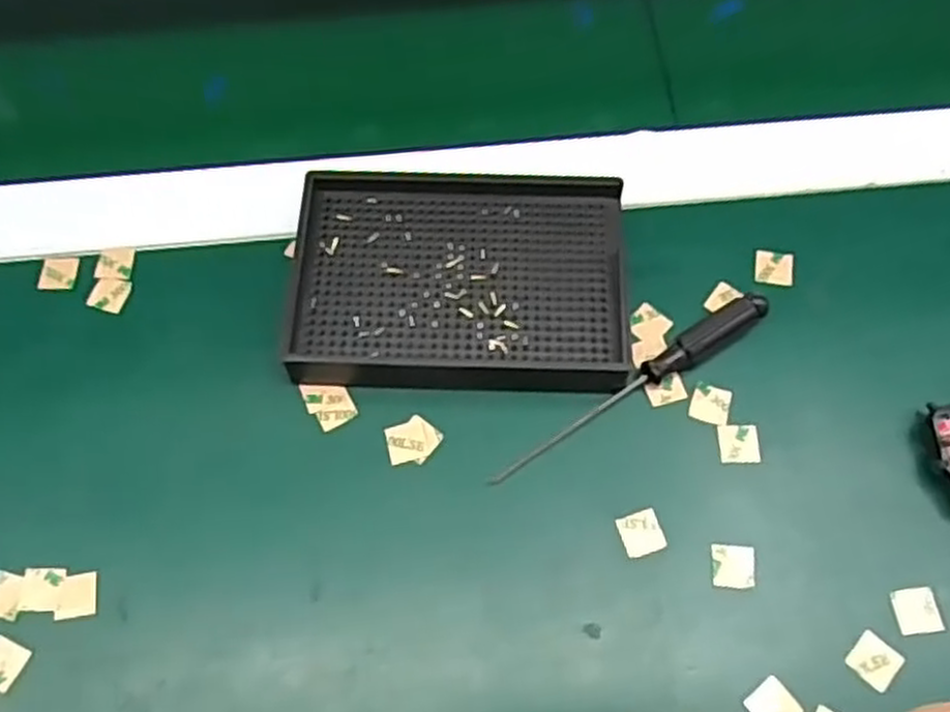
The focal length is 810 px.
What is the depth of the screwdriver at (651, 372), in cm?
32.3
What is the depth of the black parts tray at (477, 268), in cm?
34.1
